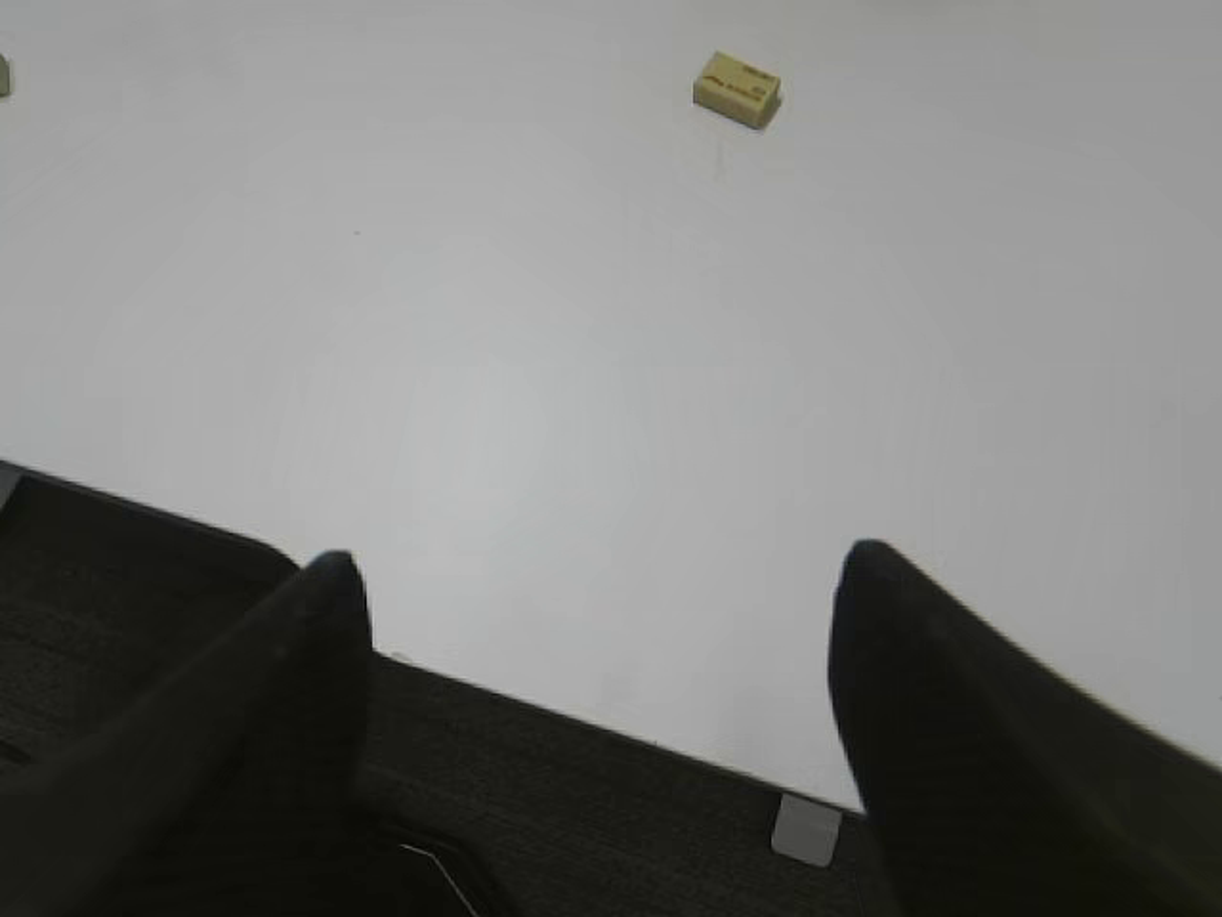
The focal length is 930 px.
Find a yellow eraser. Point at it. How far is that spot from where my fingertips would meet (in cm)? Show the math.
Where the fingertips would meet: pixel (606, 620), depth ≈ 12.1 cm
Yellow eraser: pixel (745, 94), depth ≈ 39.3 cm
Forward = object depth - fingertip depth = 39.3 - 12.1 = 27.2 cm
Right of the fingertips ≈ 5.6 cm
Down from the fingertips ≈ -16.3 cm
Distance = √(forward² + right² + down²) = √(27.2² + 5.6² + (-16.3)²) = 32.2 cm
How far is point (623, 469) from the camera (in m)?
0.335
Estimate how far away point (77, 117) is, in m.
0.402
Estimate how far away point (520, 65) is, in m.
0.414
